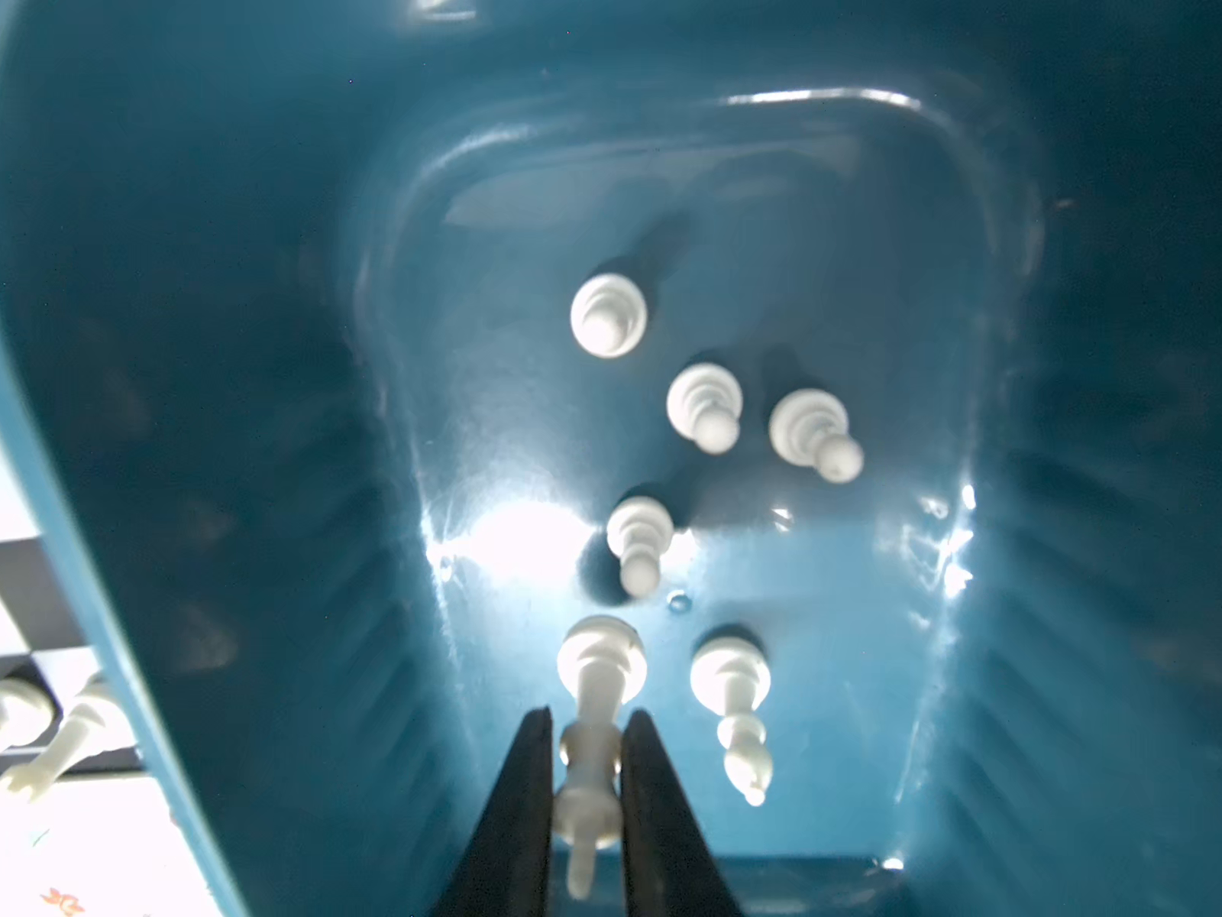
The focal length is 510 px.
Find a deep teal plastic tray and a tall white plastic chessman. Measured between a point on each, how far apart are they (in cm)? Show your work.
Deep teal plastic tray: pixel (201, 398), depth ≈ 8.0 cm
Tall white plastic chessman: pixel (600, 659), depth ≈ 11.0 cm
Offset in the image plane ≈ 8.0 cm
Depth offset = 11.0 - 8.0 = 3.0 cm
Straight-line distance = √(offset in the image plane² + depth offset²) = √(8.0² + 3.0²) = 8.5 cm
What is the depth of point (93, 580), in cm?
6.6
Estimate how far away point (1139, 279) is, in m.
0.082
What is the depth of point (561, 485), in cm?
12.5
